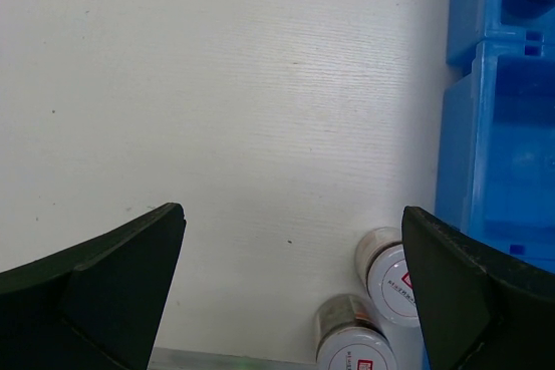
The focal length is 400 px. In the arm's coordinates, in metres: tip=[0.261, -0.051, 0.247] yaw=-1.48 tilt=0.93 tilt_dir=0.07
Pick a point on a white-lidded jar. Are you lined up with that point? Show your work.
White-lidded jar: pixel (355, 357)
Going straight down, the gripper lands at: (292, 197)
Offset right in the image ≈ 0.048 m
Offset up in the image ≈ -0.116 m
Image right, in the arm's axes = (cos(yaw), sin(yaw)) = (cos(-1.48), sin(-1.48)) = (0.091, -0.996)
Image up, in the arm's axes = (-sin(yaw), cos(yaw)) = (0.996, 0.091)
Move = offset right * image right + offset up * image up = 0.048 * (0.091, -0.996) + (-0.116) * (0.996, 0.091) = (-0.111, -0.058) m
New position = tip + move = (0.261, -0.051) + (-0.111, -0.058) = (0.150, -0.109) m
Length of the move = sqrt((-0.111)^2 + (-0.058)^2) = 0.125 m
Lined up (within 0.02 m)? 0.125 >= 0.02, so no
